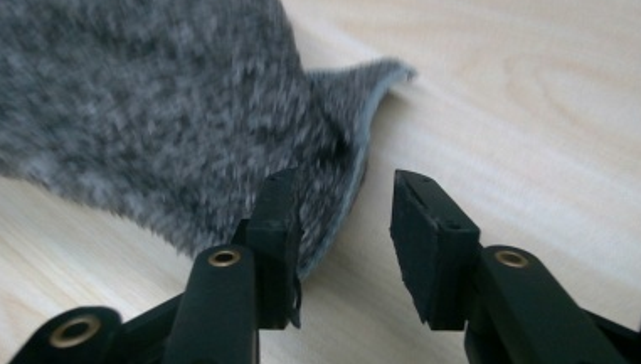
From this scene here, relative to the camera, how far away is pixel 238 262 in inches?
2.62

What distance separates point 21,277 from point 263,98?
4.61 inches

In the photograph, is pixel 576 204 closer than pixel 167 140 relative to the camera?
Yes

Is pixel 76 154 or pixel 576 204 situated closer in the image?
pixel 576 204

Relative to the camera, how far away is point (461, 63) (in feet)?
0.526

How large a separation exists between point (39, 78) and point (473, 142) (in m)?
0.202

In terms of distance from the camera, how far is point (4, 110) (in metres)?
0.167

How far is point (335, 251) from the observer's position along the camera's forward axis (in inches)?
5.19

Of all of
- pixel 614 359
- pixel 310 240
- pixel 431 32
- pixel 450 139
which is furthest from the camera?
pixel 431 32

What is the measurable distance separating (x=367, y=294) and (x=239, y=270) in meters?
0.073

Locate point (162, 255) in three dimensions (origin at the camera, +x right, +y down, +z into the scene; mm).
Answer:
(-59, 27, 137)

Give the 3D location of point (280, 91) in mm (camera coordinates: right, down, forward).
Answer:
(-17, -38, 153)

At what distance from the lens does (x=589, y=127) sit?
0.144 metres

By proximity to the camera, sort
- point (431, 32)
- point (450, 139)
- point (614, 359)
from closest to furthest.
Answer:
point (614, 359) < point (450, 139) < point (431, 32)

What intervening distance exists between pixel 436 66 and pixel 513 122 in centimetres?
4.0

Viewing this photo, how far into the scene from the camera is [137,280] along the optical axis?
0.442 ft

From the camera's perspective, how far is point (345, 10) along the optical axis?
178mm

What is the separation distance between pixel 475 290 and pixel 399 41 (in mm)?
130

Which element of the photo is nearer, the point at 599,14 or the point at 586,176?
the point at 586,176

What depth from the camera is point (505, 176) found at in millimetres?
139

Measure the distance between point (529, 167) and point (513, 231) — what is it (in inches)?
1.05

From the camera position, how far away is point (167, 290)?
0.132 meters

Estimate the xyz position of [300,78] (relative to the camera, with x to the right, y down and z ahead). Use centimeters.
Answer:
(-0.9, -4.4, 15.5)
